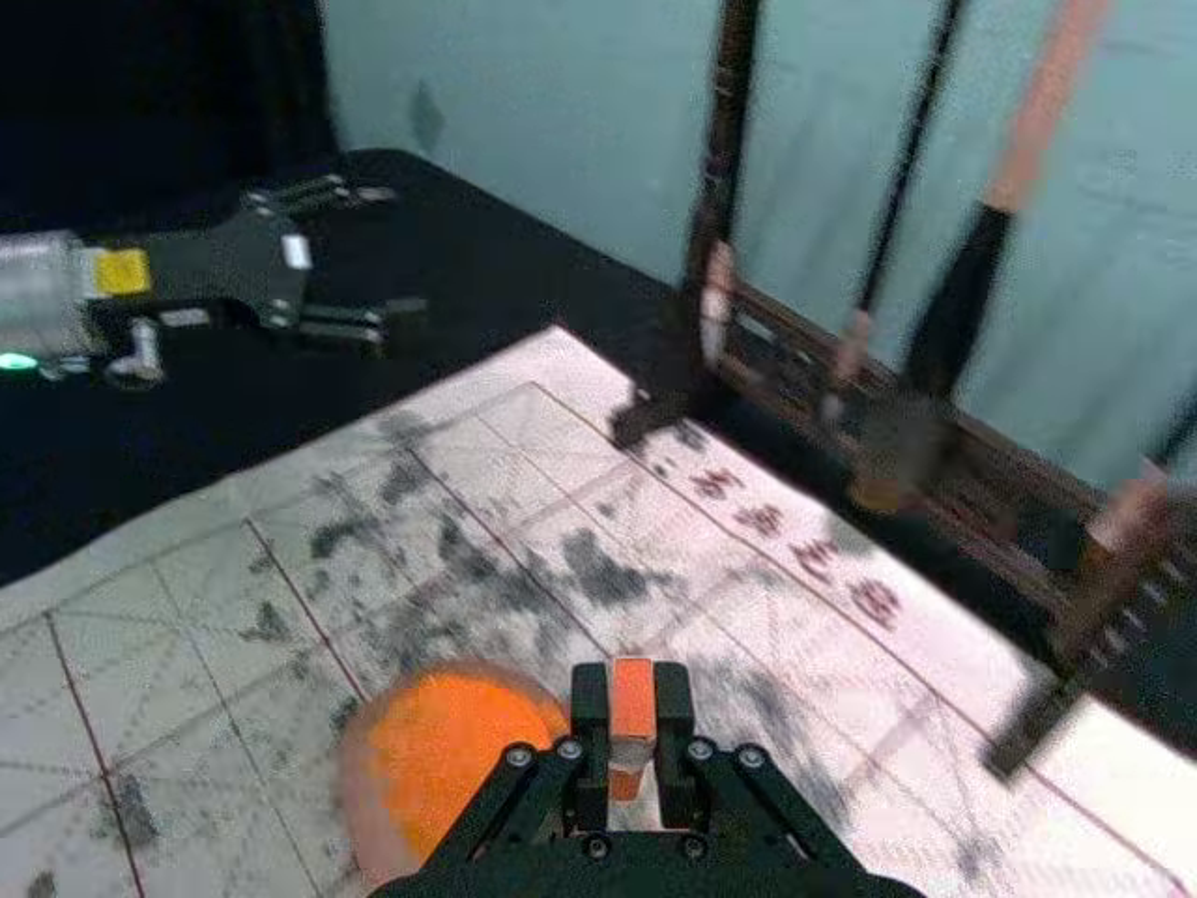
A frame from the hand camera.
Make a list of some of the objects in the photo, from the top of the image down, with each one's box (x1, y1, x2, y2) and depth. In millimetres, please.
1. calligraphy brush: [851, 0, 1109, 513]; 293 mm
2. calligraphy brush: [681, 0, 761, 367]; 375 mm

